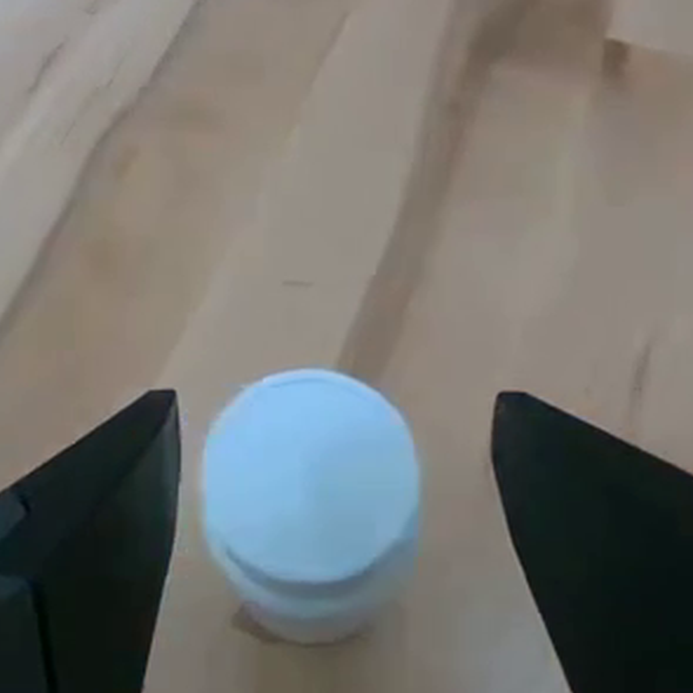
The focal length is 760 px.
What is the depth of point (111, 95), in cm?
26.6
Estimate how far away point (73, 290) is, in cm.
22.8
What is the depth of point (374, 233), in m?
0.231
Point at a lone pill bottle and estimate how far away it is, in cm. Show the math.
Location: (311, 496)
Edge pixels: (203, 506), (419, 506)
Size in the image = 419 - 203 = 216 px
Physical size ≈ 3.5 cm
Depth = focal length × physical size / size in the image = 760 × 3.5 / 216 = 12.3 cm
